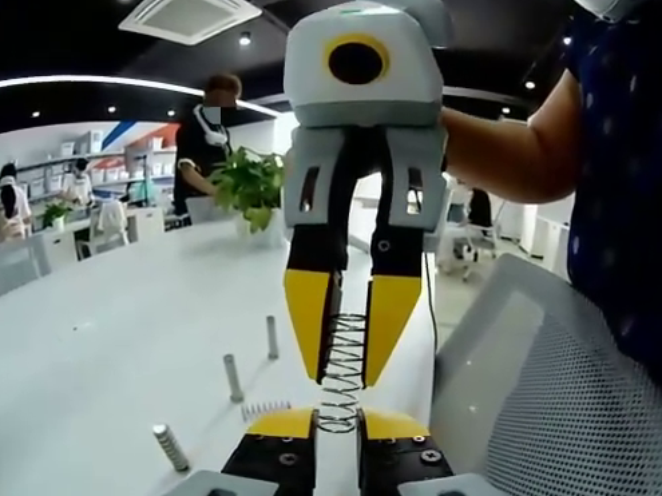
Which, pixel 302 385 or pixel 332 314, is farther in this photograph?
pixel 302 385

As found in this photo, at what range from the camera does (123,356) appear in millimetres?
309

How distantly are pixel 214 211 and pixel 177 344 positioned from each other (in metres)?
1.192

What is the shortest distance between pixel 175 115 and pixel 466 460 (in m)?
5.697

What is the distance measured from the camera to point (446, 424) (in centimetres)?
23.1

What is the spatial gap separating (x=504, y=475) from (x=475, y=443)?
0.055 meters

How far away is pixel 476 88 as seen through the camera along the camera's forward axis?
3.895 meters

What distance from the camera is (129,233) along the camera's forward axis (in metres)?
2.358

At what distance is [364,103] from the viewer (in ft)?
0.422

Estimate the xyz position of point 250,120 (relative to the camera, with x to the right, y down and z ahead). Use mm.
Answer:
(-1775, -2820, 5632)

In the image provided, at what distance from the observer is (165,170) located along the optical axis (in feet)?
13.419

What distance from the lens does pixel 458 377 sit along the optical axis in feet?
0.910

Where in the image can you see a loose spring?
(266, 409)

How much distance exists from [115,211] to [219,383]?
8.843 ft

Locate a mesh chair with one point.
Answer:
(550, 400)

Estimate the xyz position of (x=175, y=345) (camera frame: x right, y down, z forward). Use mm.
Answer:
(-231, 137, 354)

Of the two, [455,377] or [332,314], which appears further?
[455,377]

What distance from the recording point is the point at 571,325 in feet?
0.551

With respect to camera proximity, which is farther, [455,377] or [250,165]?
[250,165]
